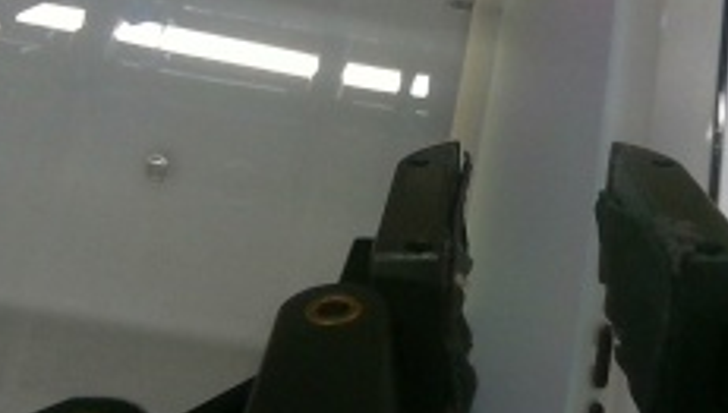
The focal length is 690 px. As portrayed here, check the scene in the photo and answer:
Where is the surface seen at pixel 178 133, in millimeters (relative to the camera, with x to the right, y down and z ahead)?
(-51, -21, 200)

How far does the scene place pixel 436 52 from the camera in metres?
0.198

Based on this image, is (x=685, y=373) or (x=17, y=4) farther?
(x=17, y=4)

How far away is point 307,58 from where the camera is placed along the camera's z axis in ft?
0.658

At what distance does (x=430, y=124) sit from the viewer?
196 mm

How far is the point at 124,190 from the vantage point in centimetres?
19.9

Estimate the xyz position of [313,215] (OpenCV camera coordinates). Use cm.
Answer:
(-1.3, 0.2, 19.5)

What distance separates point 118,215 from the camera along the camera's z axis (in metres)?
0.199

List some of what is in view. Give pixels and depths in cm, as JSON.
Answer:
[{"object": "tiny screw", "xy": [159, 165], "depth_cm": 20.0}]

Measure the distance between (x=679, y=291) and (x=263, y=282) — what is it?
13.8 centimetres

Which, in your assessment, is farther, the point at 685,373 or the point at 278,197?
the point at 278,197

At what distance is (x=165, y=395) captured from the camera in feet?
0.630

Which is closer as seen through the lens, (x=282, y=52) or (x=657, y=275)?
(x=657, y=275)

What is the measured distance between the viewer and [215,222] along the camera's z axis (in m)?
0.197

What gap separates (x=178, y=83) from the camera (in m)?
0.202

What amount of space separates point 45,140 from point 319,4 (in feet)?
0.278

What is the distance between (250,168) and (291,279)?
3.3 centimetres

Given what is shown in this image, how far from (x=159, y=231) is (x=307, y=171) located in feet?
0.141
